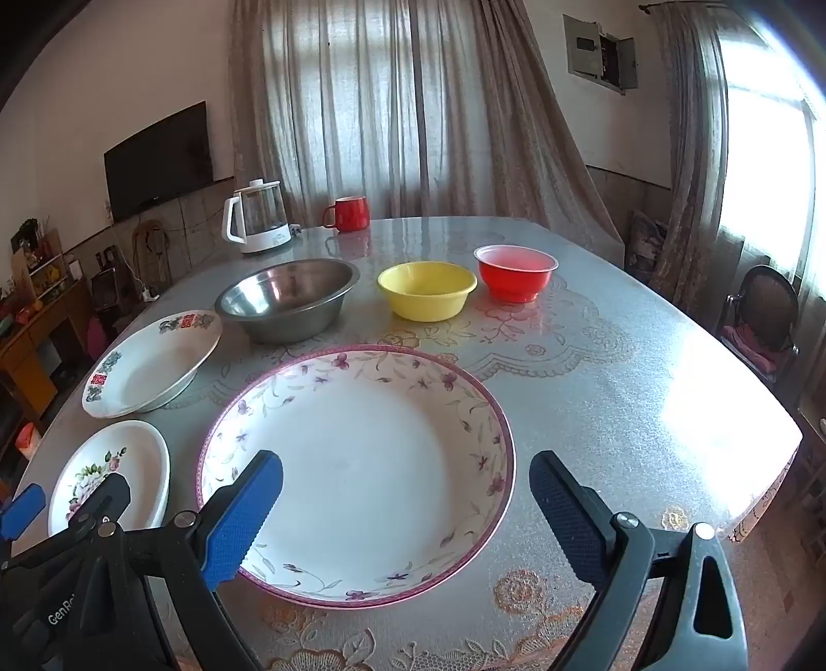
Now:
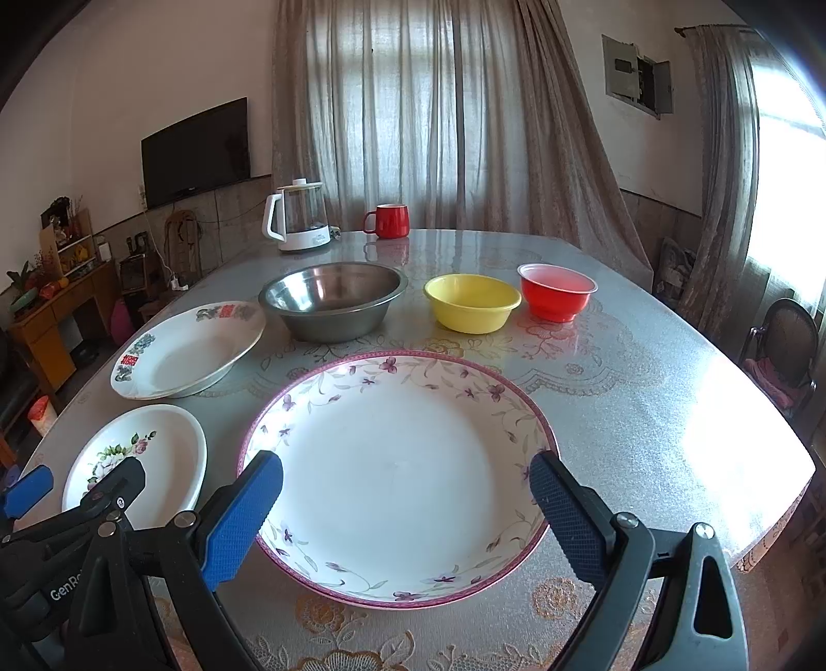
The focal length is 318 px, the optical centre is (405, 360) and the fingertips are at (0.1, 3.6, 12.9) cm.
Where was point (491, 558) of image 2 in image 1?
[445, 554]
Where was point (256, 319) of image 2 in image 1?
[214, 327]
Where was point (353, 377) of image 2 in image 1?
[306, 376]
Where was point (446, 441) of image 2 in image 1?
[400, 434]
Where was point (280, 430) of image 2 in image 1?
[237, 436]
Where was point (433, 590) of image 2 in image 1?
[386, 588]
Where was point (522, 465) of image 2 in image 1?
[477, 455]
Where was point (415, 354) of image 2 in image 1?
[367, 348]
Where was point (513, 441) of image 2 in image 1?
[468, 431]
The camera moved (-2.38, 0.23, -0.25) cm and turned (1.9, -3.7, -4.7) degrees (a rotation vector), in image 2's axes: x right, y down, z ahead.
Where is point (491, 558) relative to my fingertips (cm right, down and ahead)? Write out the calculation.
Match in image 1: (445, 554)
Lens distortion: too large to triangulate
Depth by eye ≈ 13.5 cm
Right of the camera ≈ 4.3 cm
Down from the camera ≈ 10.1 cm
From the fingertips = (right, down, depth) − fingertips = (4.3, 10.1, 13.5) − (0.1, 3.6, 12.9) = (4.2, 6.5, 0.6) cm
Between the fingers? no
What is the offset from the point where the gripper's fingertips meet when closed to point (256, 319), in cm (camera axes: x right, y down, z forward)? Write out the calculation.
Match in image 1: (214, 327)
Lens distortion: too large to triangulate
Depth by eye ≈ 32.4 cm
Right of the camera ≈ -16.6 cm
Down from the camera ≈ -4.5 cm
From the fingertips = (right, down, depth) − fingertips = (-16.6, -4.5, 32.4) − (0.1, 3.6, 12.9) = (-16.7, -8.1, 19.5) cm
Between the fingers? no
